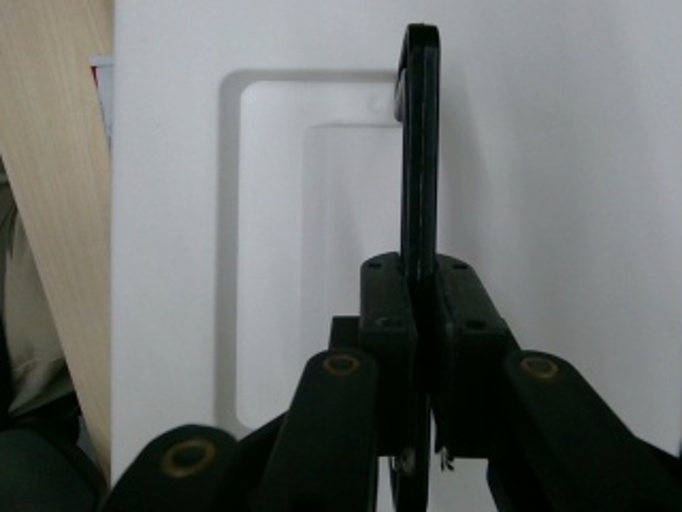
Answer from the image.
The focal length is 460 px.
Ranking the thin black handle at 420,137 and pixel 133,442 by distance from the camera, which comes out farther?
I think pixel 133,442.

what depth is pixel 510,141 at
Approximately 6.2 in.

how far between the thin black handle at 420,137 and the white lid at 555,161
Somewhere around 3.4 in.

Estimate, in the real 3D scene, the distance from pixel 322,244 to pixel 354,257.
It's about 0.5 in.

